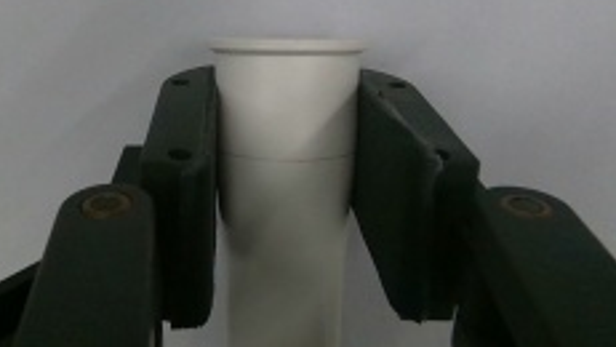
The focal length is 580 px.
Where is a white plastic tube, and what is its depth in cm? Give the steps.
Position in the image: (286, 78)
Edges: (228, 236), (345, 236)
Span in the image = 345 − 228 = 117 px
Actual span ≈ 1.9 cm
Depth = focal length × actual span ÷ span in the image = 580 × 1.9 ÷ 117 = 9.4 cm
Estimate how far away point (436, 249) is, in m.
0.076
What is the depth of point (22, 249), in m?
0.125
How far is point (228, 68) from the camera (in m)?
0.093
